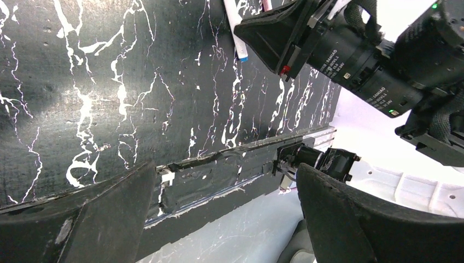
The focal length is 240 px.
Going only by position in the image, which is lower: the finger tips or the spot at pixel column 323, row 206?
the spot at pixel column 323, row 206
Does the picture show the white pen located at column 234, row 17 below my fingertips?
no
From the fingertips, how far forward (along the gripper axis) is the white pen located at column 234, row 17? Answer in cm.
22.4
